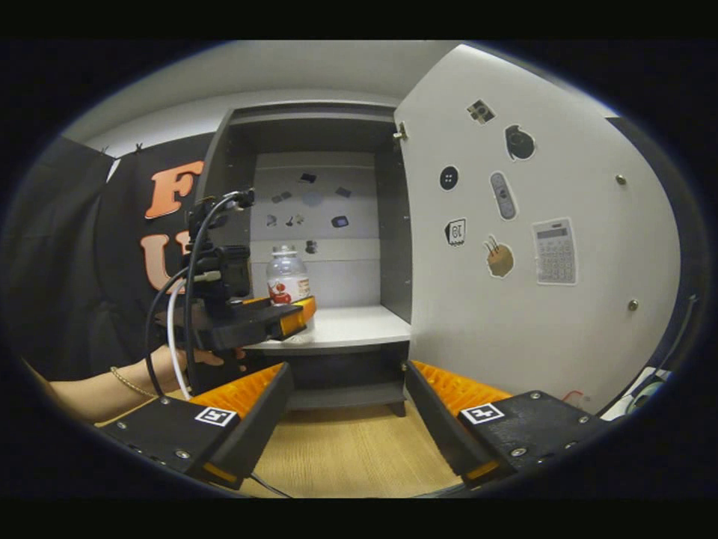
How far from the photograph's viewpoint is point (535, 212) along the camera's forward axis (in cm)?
14.9

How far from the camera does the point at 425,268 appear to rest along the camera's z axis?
0.37m

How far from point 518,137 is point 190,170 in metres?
1.14

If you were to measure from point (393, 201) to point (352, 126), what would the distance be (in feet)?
0.81

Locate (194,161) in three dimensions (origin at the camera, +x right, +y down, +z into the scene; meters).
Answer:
(-0.727, -0.563, 0.774)

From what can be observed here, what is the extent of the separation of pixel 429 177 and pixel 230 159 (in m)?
0.42

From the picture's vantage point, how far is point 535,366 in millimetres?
143

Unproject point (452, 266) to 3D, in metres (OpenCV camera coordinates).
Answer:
(0.120, -0.005, 0.289)

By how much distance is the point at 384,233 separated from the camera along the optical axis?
2.156 feet

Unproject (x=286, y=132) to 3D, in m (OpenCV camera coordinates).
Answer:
(-0.181, -0.408, 0.502)

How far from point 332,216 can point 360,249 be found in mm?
145

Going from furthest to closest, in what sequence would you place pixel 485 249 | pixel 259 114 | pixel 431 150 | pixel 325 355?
pixel 325 355
pixel 259 114
pixel 431 150
pixel 485 249

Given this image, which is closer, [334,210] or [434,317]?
[434,317]

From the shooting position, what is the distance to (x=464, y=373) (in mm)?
251

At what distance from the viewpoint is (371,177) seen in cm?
73.7

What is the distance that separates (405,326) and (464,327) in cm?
22.2

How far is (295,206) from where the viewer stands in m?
0.69

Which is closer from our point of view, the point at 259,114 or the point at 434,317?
the point at 434,317

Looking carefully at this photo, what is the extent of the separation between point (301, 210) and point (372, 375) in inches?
22.95

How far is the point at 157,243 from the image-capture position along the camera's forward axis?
28.59 inches

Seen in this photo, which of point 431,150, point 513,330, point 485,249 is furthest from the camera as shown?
point 431,150

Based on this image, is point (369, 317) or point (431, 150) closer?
point (431, 150)

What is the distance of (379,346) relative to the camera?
762mm
